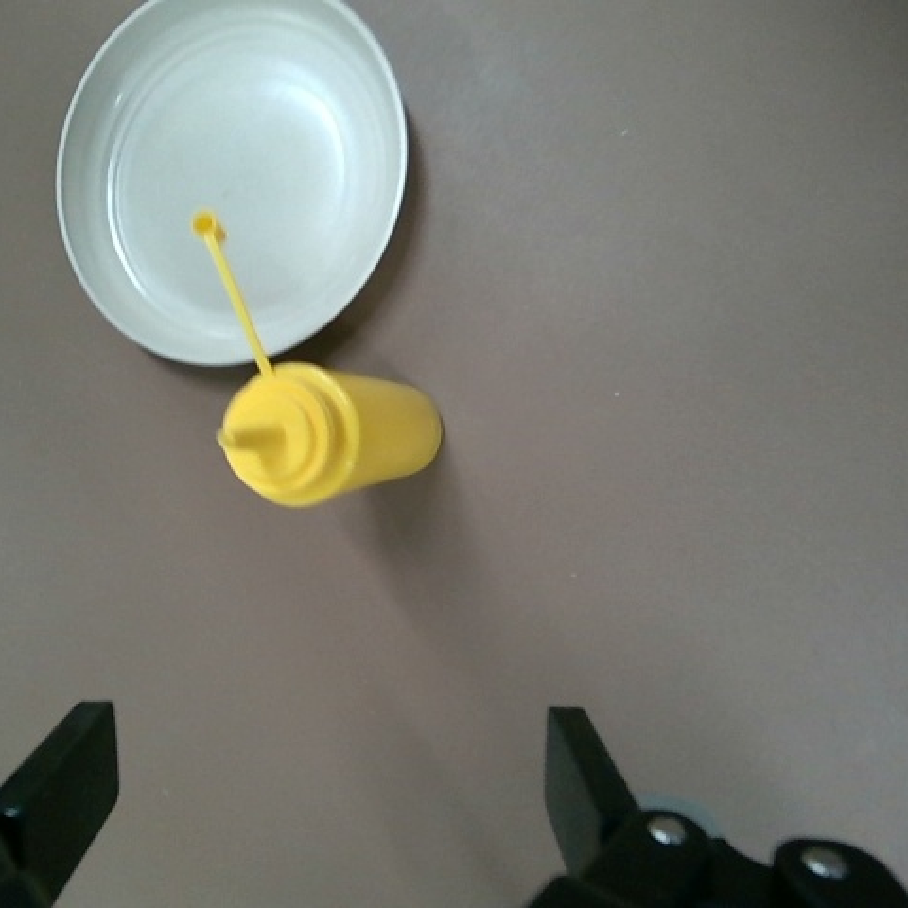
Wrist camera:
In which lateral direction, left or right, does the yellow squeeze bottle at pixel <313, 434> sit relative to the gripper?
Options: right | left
left
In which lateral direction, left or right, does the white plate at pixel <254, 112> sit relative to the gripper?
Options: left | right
left
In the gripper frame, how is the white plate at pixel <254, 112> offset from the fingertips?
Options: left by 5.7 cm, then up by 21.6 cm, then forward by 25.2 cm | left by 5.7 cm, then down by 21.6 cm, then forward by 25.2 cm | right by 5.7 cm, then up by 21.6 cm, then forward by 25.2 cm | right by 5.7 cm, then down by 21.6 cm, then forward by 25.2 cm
left by 5.7 cm, then up by 21.6 cm, then forward by 25.2 cm
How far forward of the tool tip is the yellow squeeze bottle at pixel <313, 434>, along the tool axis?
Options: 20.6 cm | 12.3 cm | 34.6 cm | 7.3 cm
7.3 cm
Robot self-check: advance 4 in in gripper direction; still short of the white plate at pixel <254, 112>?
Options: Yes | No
Yes
